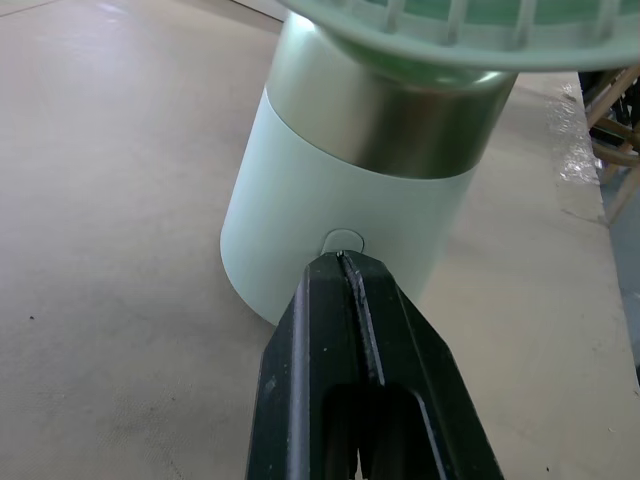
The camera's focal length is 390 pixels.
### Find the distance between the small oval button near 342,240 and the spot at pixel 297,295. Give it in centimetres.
2.7 cm.

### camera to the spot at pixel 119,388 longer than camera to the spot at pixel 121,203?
No.

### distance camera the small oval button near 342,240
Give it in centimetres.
10.3 cm.

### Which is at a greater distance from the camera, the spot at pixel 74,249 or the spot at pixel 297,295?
The spot at pixel 74,249.

